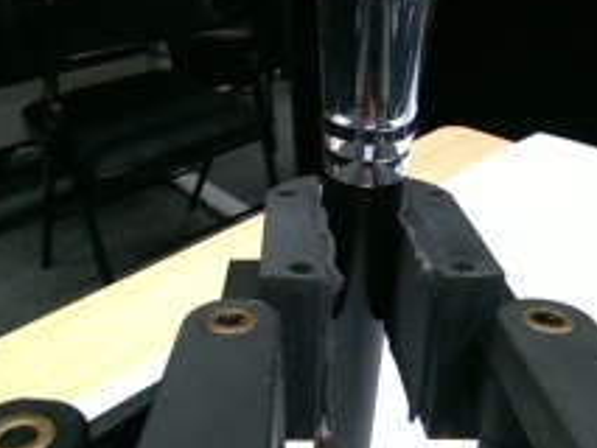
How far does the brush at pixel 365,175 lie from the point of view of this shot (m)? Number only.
0.091
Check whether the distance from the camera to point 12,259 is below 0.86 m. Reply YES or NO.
NO.
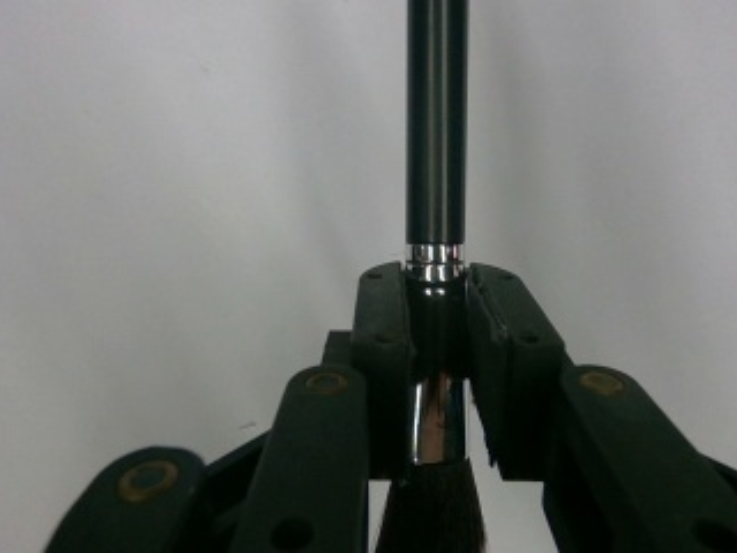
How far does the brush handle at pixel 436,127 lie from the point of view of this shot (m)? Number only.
0.085
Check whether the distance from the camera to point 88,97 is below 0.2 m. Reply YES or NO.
YES.
